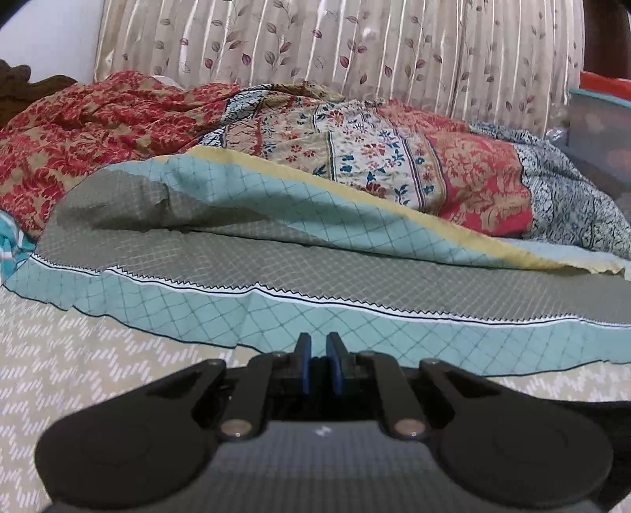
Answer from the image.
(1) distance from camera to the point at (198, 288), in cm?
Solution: 32.8 centimetres
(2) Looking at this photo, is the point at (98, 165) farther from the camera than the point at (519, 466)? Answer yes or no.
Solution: Yes
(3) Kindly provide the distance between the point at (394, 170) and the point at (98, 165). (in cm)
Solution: 58.8 centimetres
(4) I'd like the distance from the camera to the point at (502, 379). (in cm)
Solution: 24.1 centimetres
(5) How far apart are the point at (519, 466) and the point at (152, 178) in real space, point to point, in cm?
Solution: 53.7 centimetres
